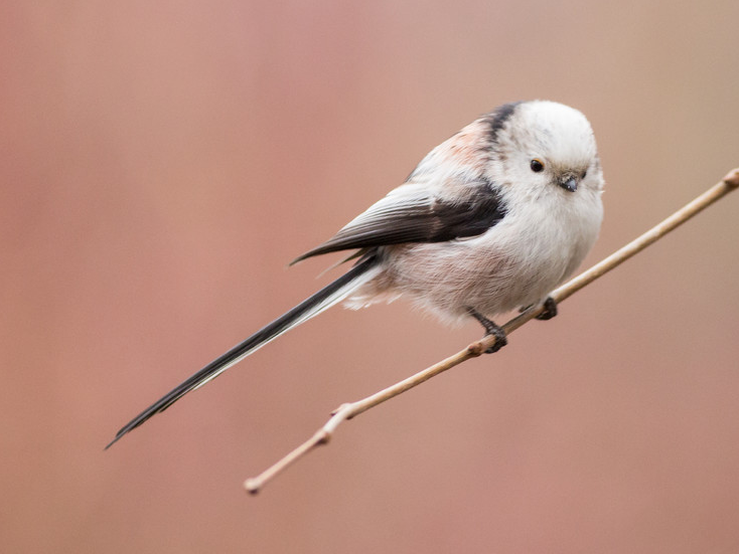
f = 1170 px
Q: From this vantage point, how far off is the long-tailed tit @ (x=462, y=230)? (in inches) A rough figure will do.
A: 11 inches
Q: Distance of point (x=580, y=236) from the lens? (in inches) A rough figure will do.
A: 11 inches
Q: Range to point (x=528, y=125)? (in inches) A rough figure will do.
A: 11 inches
Q: If I'm looking through this camera, how far away is point (x=456, y=156)? (in inches) A rough figure will do.
A: 11 inches
Q: Camera-to-point (x=525, y=232) range? (in inches) A rough figure will do.
A: 11 inches
Q: How far is point (x=580, y=236) located from point (x=528, y=125)? (in inches) A rough figure will do.
A: 1 inch
